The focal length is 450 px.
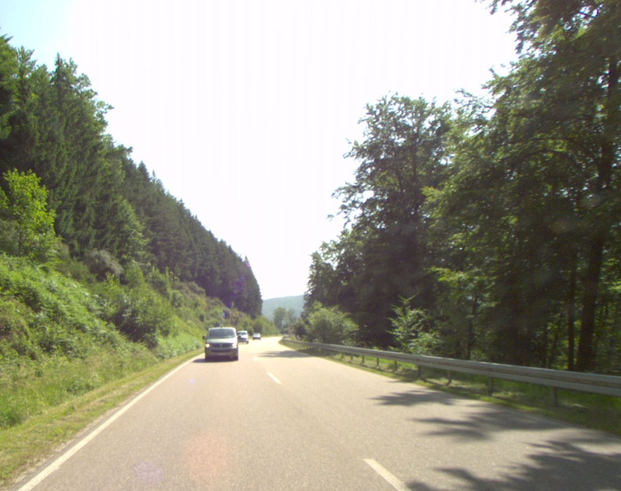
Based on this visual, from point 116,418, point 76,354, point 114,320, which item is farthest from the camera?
point 114,320

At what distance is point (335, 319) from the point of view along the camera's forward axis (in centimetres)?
6574

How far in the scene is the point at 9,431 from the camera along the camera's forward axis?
7270 mm

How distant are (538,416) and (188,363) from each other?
17918mm

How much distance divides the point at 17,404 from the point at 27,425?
126cm

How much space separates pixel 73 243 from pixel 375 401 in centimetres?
3193

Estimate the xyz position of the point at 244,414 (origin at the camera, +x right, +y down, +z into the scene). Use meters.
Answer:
(-1.31, 3.33, 8.57)

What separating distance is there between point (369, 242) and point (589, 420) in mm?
48925

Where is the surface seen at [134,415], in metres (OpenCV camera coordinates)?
(-3.62, 3.44, 8.44)

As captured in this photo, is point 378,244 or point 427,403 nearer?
point 427,403

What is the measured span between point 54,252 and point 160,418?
21.4m

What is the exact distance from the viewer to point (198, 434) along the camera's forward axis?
6.83 meters

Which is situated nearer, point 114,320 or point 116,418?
point 116,418

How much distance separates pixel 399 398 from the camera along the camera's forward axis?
11.2 meters

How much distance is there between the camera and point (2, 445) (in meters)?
5.87

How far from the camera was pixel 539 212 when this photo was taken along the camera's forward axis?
25680 millimetres

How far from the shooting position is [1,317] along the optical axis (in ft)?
48.0

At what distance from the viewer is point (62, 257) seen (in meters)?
29.9

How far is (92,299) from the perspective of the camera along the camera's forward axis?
27.0 m

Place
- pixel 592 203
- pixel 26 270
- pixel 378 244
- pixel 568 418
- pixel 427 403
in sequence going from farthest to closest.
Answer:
pixel 378 244 > pixel 592 203 > pixel 26 270 > pixel 427 403 > pixel 568 418

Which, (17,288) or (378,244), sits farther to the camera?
(378,244)

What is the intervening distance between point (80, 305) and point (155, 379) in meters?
10.2

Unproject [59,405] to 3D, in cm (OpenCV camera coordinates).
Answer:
(-631, 392, 993)
